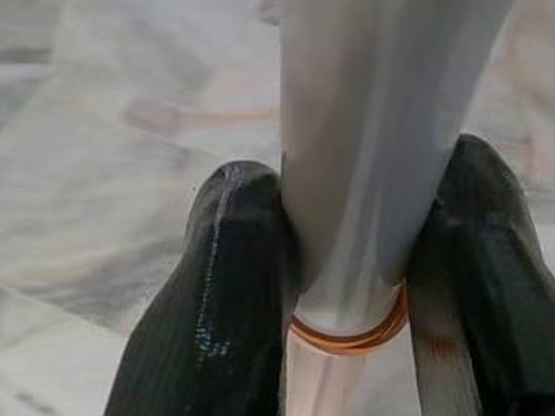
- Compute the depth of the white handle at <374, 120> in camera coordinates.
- 6.4 centimetres
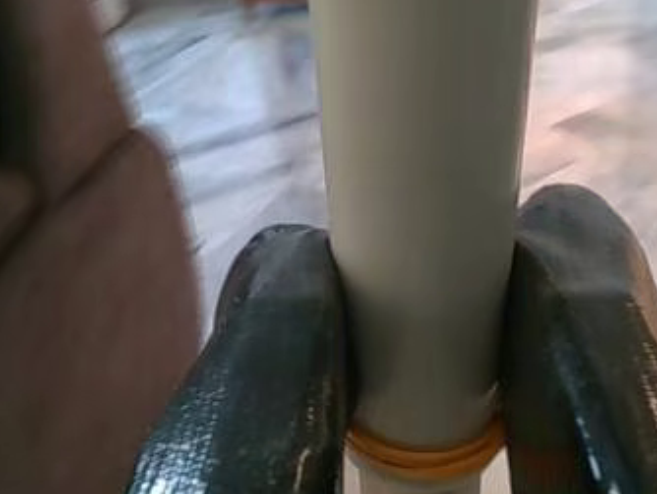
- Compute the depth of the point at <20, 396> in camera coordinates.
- 80.5 centimetres
